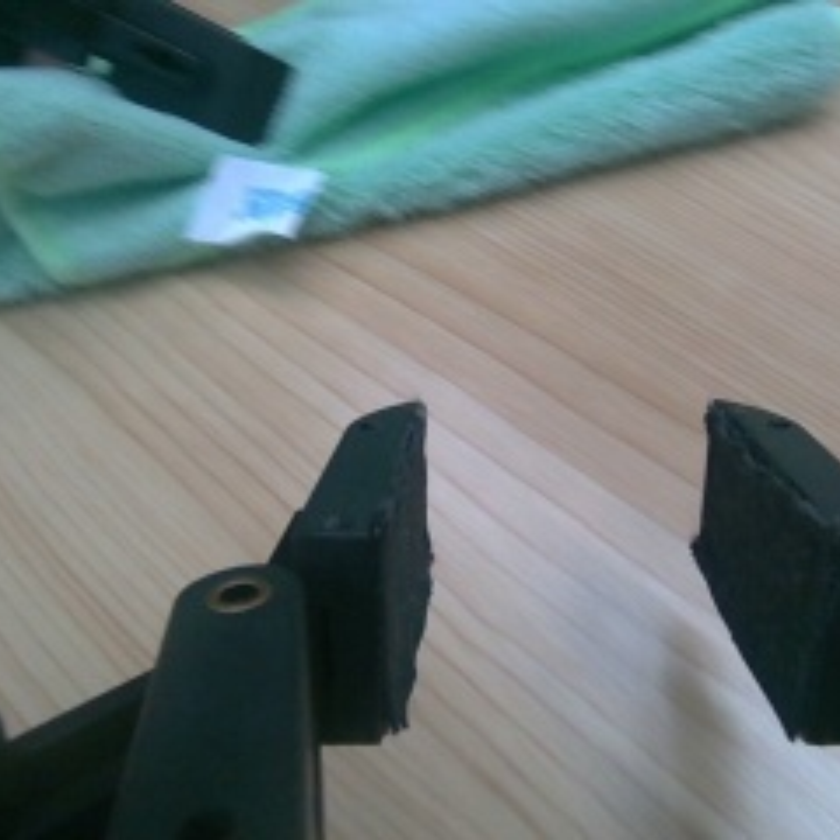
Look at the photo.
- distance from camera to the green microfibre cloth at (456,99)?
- It's roughly 201 millimetres from the lens.
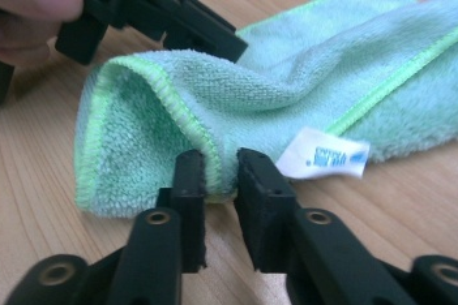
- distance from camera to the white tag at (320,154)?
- It's roughly 99 millimetres from the lens.
